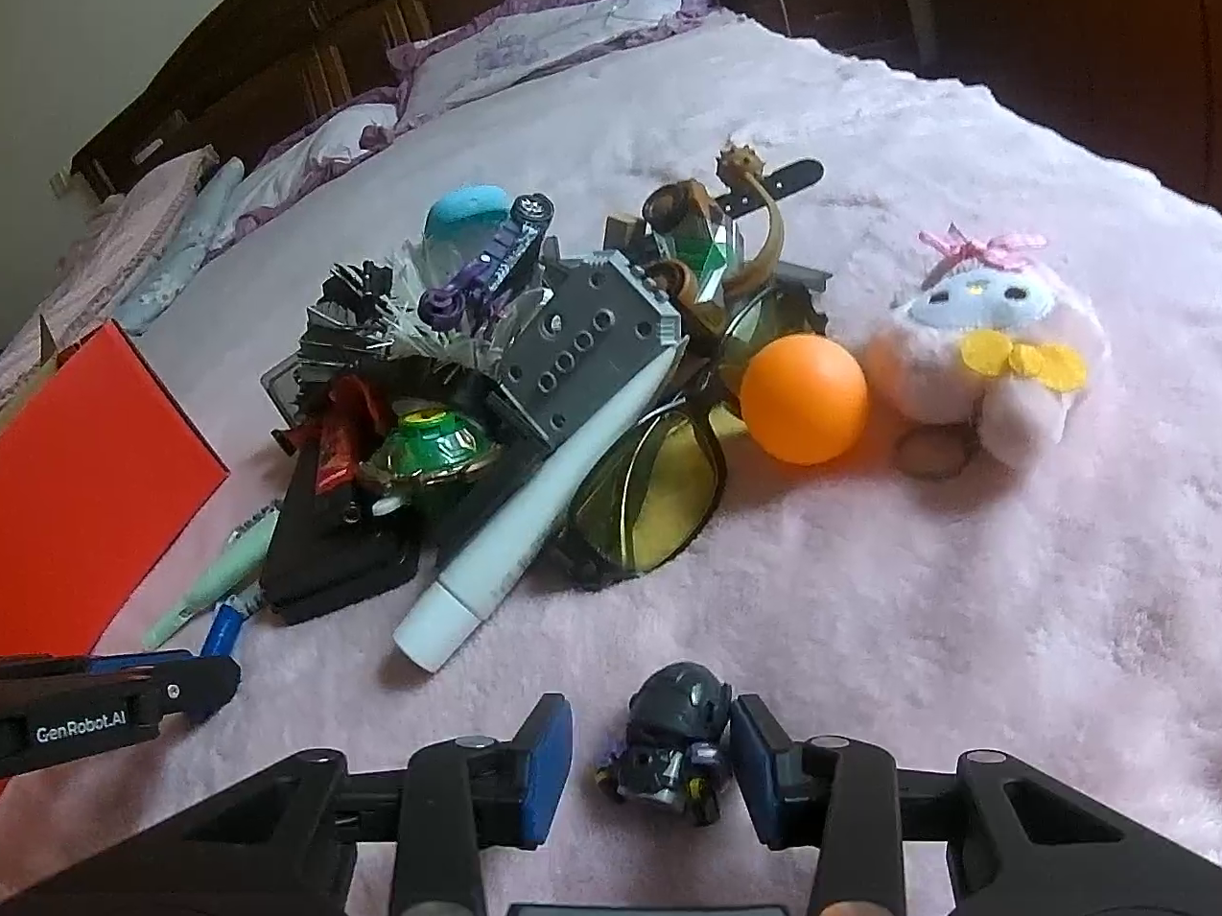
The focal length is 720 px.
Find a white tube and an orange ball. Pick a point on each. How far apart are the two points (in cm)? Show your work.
White tube: pixel (495, 558), depth ≈ 20.8 cm
Orange ball: pixel (804, 398), depth ≈ 20.5 cm
Difference across the image ≈ 10.2 cm
Depth difference = 20.8 - 20.5 = 0.3 cm
Distance = √(difference across the image² + depth difference²) = √(10.2² + 0.3²) = 10.2 cm
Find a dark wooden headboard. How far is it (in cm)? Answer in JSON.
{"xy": [303, 38], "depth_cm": 142.0}
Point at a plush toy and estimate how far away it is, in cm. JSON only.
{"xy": [996, 346], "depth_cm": 17.9}
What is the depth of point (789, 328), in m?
0.253
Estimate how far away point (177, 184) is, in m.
1.341
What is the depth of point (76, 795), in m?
0.233
